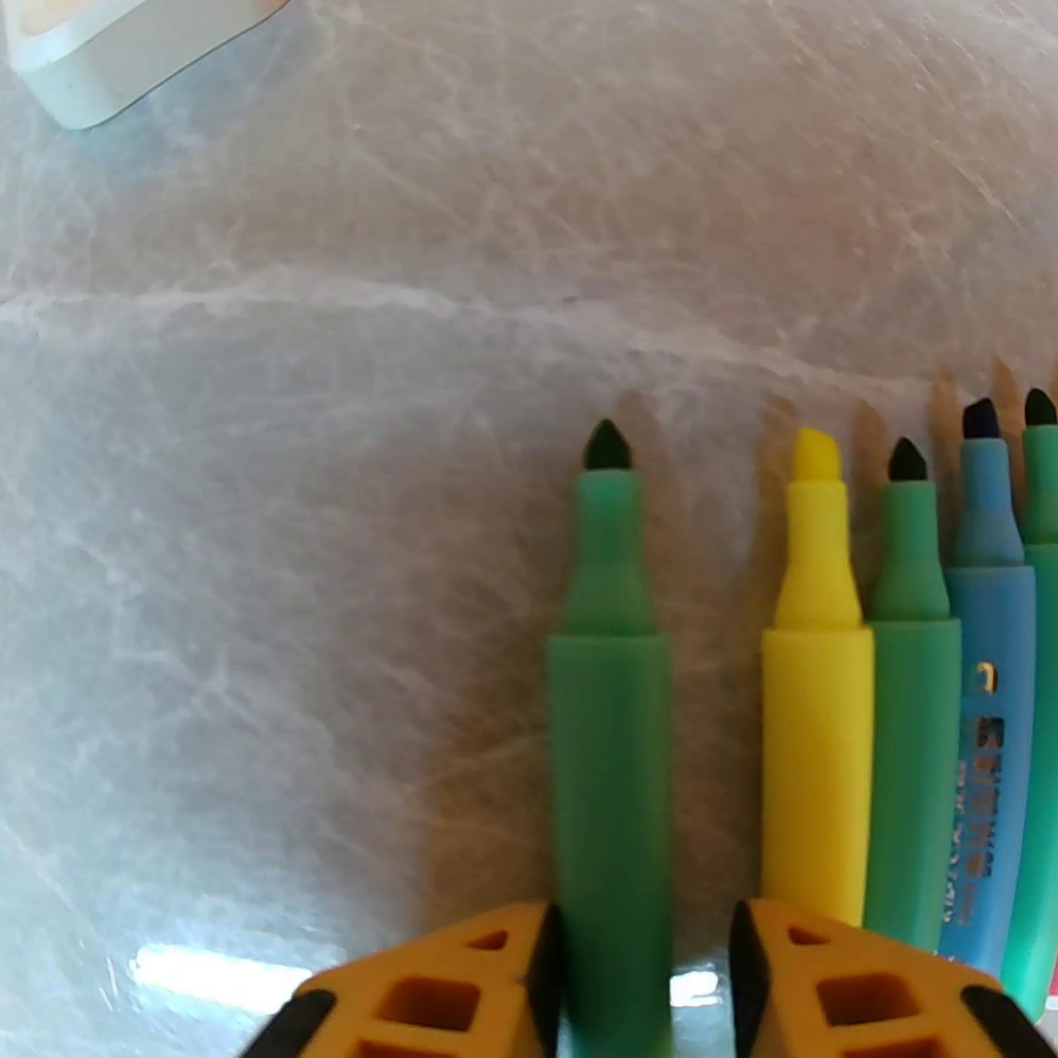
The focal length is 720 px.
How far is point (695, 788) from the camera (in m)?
0.10
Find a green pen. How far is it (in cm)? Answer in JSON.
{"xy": [610, 652], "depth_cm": 8.2}
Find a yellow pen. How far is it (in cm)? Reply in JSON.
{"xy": [817, 645], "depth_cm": 8.7}
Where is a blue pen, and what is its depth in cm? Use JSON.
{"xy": [991, 588], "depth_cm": 9.2}
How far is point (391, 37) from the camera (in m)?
0.09
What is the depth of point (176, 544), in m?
0.08
